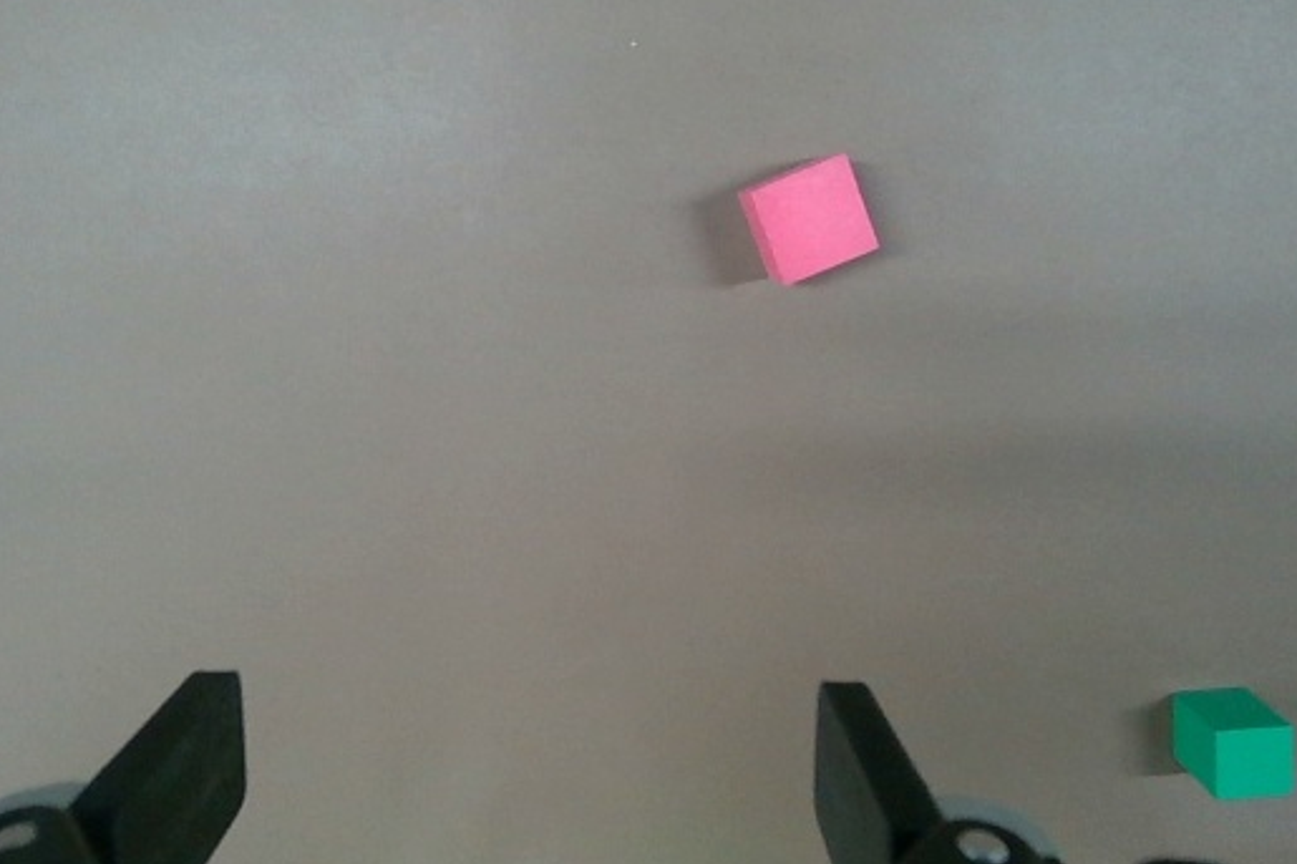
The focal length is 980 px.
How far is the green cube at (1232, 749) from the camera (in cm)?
63.8
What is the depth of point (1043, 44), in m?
0.60
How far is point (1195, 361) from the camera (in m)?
0.63
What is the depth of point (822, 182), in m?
0.56
